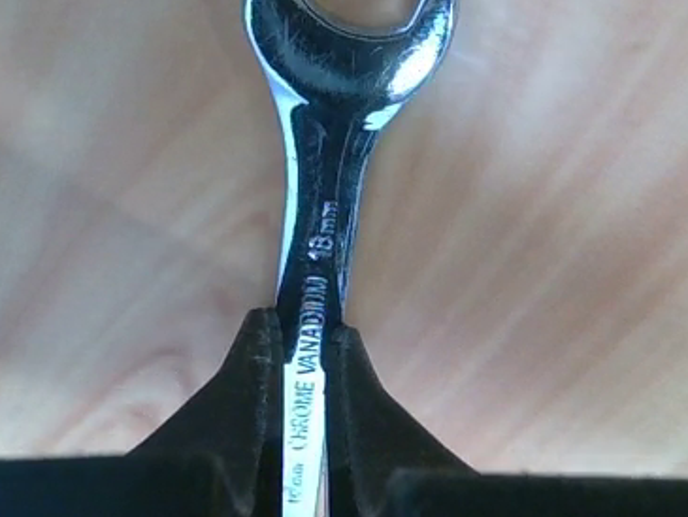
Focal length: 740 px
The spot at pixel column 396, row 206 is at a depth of 14 centimetres.
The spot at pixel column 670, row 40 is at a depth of 13 centimetres.
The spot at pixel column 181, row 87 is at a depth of 13 centimetres.
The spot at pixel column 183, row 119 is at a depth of 13 centimetres.
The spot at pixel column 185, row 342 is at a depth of 15 centimetres.
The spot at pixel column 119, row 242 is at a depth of 14 centimetres.
